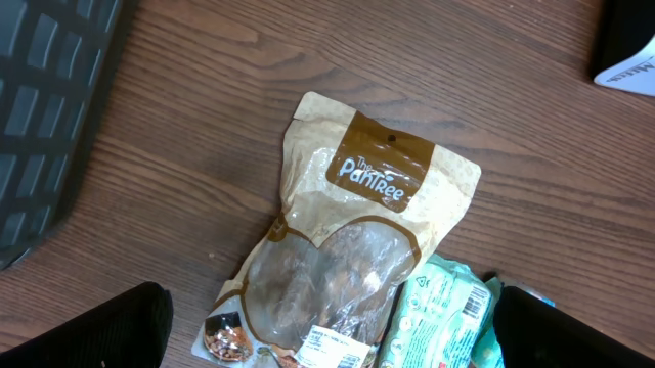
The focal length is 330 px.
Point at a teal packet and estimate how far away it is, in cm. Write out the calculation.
Pixel: (444, 301)
Opposite edges: (396, 307), (477, 334)
Apparent size = sqrt((477 - 396)^2 + (334 - 307)^2) = 85 px
Physical size: about 7.1 cm
Depth = focal length * physical size / apparent size = 330 * 7.1 / 85 = 27.6 cm
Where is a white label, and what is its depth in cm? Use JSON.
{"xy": [331, 351], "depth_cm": 24.7}
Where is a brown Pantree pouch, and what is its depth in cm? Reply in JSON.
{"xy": [379, 187], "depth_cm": 25.2}
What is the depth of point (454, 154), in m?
0.27
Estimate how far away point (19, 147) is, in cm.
17.5
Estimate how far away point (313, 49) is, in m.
0.27
